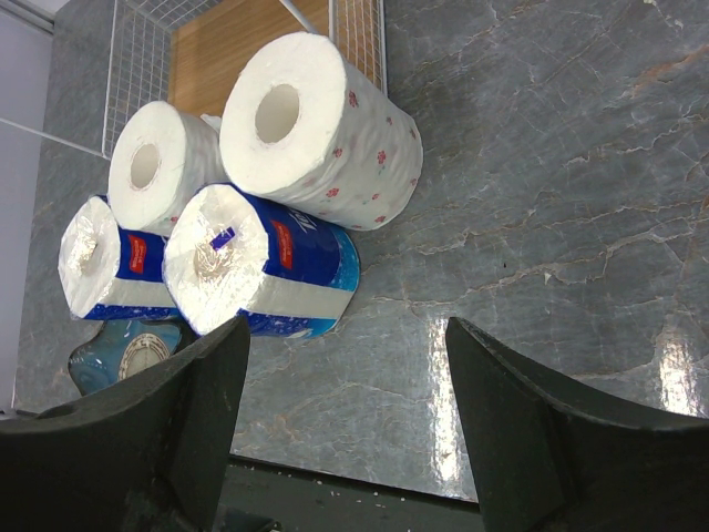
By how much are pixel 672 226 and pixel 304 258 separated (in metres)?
0.228

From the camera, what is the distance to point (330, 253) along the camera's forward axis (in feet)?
1.079

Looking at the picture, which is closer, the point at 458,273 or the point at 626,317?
the point at 626,317

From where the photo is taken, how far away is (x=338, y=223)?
1.124ft

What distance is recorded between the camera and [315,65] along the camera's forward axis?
10.47 inches

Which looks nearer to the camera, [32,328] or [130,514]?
[130,514]

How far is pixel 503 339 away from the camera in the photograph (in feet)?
0.973

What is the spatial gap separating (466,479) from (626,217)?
0.662 ft

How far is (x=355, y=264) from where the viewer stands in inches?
14.02

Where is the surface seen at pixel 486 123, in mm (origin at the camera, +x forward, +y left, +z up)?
(322, -100, 107)

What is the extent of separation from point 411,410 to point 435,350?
0.161 feet

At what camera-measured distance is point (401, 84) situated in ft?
1.203

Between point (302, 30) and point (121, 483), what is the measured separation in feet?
1.450

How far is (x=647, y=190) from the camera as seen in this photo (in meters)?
0.262

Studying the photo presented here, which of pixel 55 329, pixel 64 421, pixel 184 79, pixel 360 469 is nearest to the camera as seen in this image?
pixel 64 421

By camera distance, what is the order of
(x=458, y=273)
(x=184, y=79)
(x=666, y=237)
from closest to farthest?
(x=666, y=237) → (x=458, y=273) → (x=184, y=79)

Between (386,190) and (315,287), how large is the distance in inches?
3.47

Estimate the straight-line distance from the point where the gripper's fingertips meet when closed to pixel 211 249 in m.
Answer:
0.178

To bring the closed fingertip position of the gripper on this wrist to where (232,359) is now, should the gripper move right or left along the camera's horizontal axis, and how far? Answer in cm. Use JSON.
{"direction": "left", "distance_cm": 3.4}

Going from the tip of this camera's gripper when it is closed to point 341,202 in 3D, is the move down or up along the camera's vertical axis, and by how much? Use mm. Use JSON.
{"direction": "up", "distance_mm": 66}

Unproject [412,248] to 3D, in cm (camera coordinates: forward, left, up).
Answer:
(34.2, -4.7, 1.4)

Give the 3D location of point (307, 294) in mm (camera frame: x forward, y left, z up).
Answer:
(311, 32, -20)

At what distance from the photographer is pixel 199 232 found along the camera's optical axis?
0.306 m

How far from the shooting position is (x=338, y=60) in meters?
0.257

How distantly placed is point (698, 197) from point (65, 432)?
0.313 meters

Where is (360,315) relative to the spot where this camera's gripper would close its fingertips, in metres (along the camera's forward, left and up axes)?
(0.210, -0.009, -0.019)
